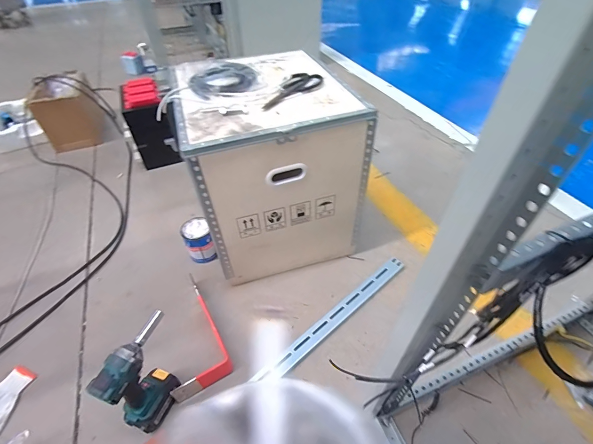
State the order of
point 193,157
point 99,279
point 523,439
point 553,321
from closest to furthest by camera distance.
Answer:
point 193,157
point 523,439
point 553,321
point 99,279

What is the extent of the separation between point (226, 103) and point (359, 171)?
0.389 m

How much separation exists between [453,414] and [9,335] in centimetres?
124.6

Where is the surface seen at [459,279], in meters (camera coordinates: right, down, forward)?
(0.208, 0.074, 0.402)

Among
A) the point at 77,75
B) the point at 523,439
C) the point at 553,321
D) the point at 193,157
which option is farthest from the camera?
the point at 77,75

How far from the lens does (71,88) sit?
1.595 meters

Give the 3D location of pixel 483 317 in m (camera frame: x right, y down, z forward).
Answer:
(0.237, 0.121, 0.399)

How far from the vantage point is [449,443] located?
723 mm

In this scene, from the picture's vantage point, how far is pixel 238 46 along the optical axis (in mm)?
2294

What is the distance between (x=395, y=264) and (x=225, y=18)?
206.4cm

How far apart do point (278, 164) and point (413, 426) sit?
0.681m

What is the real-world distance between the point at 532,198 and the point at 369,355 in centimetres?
72.7

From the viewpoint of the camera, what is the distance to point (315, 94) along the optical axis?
81.2cm

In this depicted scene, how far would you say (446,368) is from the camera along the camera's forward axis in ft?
2.490

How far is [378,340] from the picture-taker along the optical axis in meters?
0.925

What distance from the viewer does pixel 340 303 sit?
970 mm

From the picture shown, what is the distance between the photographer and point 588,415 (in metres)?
0.782

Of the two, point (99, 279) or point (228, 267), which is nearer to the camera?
point (228, 267)

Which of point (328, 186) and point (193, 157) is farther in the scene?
point (328, 186)

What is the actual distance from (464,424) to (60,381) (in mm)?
1047

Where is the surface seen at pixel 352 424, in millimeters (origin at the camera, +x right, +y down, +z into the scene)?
(22, 81, 125)

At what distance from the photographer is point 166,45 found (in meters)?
2.440
